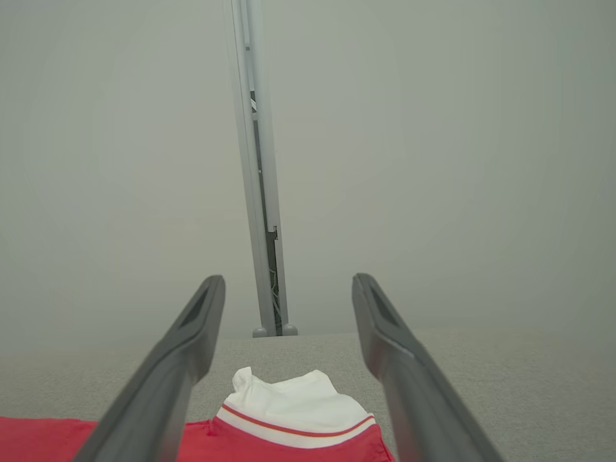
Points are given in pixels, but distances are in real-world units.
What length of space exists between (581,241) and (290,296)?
26.14 inches

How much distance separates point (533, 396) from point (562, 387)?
43 mm

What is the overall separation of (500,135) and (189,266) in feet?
2.481

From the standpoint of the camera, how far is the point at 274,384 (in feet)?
1.210

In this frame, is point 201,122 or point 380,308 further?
point 201,122

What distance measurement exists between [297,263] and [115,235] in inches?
17.96

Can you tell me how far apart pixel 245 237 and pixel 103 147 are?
0.392 metres

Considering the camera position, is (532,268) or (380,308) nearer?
(380,308)

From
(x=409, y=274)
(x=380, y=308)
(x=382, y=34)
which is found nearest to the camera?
(x=380, y=308)

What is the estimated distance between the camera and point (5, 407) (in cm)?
34.5

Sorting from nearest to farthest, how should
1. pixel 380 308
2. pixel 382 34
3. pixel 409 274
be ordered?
pixel 380 308 → pixel 382 34 → pixel 409 274

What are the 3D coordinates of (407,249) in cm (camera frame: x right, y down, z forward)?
(22.7, 4.3, 75.0)

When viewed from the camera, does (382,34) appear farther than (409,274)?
No

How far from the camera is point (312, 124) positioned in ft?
2.286

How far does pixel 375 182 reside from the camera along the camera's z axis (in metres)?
0.719

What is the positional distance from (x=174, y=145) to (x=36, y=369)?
1.623 ft

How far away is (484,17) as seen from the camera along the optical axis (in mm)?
637

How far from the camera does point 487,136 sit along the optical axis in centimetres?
68.7

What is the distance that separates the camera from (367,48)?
0.658 meters

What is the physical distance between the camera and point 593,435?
0.291 metres

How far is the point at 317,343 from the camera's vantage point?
19.02 inches

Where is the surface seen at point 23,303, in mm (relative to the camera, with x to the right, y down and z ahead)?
(-775, 200, 793)

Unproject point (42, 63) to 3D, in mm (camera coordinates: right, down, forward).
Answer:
(-603, -384, 658)
